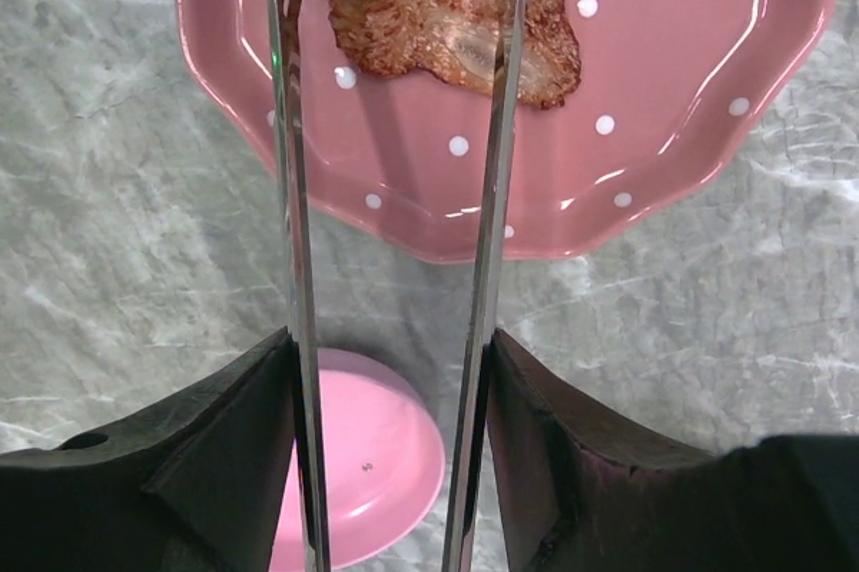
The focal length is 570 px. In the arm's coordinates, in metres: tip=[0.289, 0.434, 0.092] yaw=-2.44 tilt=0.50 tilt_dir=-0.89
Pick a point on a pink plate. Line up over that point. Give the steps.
Pink plate: at (695, 20)
Where the gripper would land: (397, 245)
Offset right in the picture ≈ 0.096 m
Offset up in the picture ≈ 0.080 m
Picture right, in the arm's axes = (cos(yaw), sin(yaw)) = (cos(-2.44), sin(-2.44)) = (-0.764, -0.645)
Picture up, in the arm's axes = (-sin(yaw), cos(yaw)) = (0.645, -0.764)
Move = offset right * picture right + offset up * picture up = 0.096 * (-0.764, -0.645) + 0.080 * (0.645, -0.764) = (-0.022, -0.123) m
Target = tip + move = (0.289, 0.434) + (-0.022, -0.123) = (0.267, 0.311) m
Distance to move = sqrt((-0.022)^2 + (-0.123)^2) = 0.125 m
Lined up to begin with (within 0.02 m)? 0.125 >= 0.02, so no
